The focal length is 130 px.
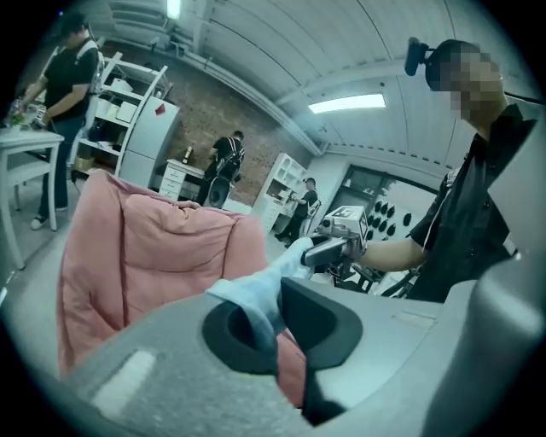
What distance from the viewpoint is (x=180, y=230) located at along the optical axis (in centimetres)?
33.8

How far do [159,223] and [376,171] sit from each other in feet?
11.535

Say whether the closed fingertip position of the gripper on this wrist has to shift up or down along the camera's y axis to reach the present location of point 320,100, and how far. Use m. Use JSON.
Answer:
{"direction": "up", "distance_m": 2.052}

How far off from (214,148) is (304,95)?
5.566 feet

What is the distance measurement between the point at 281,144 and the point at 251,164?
2.959 ft

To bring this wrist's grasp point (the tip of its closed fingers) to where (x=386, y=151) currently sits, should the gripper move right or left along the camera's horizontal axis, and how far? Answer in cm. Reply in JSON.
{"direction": "right", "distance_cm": 223.8}

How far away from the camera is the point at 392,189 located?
7.011 feet

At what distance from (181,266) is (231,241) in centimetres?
20.4

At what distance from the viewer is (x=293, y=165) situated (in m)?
3.041

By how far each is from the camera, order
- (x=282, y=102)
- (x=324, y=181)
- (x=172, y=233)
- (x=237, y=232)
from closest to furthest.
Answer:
(x=172, y=233) → (x=237, y=232) → (x=282, y=102) → (x=324, y=181)

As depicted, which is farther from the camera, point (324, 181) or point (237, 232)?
point (324, 181)

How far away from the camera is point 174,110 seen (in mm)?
1258

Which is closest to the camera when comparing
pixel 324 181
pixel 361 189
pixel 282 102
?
pixel 282 102

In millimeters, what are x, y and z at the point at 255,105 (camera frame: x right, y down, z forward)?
(-439, -2300, 2252)

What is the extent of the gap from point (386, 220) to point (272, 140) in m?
3.003

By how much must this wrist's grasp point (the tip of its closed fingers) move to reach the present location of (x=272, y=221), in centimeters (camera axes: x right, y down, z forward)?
(-9.3, 12.9, 291.5)

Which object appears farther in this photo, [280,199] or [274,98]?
[280,199]

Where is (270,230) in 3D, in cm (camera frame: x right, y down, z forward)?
(-14.9, 41.4, 309.1)

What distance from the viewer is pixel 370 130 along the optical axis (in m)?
1.786

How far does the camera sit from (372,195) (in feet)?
7.943

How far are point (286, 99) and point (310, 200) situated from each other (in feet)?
6.687

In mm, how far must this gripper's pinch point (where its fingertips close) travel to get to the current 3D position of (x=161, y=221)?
384

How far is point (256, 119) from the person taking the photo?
2399mm

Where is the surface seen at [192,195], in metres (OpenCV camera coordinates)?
(-1.621, -0.346, 2.236)

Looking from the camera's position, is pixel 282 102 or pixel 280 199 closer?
pixel 282 102

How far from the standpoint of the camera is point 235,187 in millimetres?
2819

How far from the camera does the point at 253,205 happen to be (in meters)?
3.187
